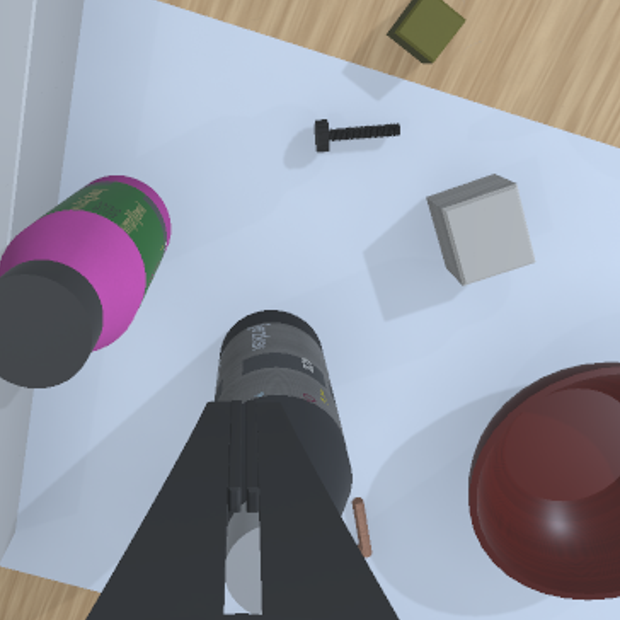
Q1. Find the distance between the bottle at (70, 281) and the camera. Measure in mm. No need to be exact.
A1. 166

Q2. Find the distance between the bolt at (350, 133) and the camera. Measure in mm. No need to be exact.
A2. 253

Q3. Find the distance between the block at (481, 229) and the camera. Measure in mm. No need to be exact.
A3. 245

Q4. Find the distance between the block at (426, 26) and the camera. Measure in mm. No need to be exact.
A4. 232

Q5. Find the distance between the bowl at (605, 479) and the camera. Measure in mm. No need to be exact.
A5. 300

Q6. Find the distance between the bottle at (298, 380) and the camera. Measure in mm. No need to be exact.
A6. 222

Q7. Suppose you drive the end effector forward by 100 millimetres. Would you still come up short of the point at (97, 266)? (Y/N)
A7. N

